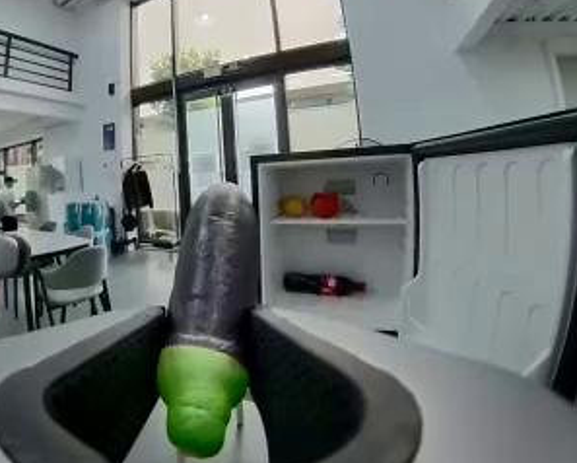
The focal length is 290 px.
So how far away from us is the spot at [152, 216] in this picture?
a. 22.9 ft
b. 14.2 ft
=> b
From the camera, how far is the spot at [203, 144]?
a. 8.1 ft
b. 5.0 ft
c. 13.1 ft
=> c
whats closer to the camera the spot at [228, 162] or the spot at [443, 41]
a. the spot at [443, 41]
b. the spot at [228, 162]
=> a
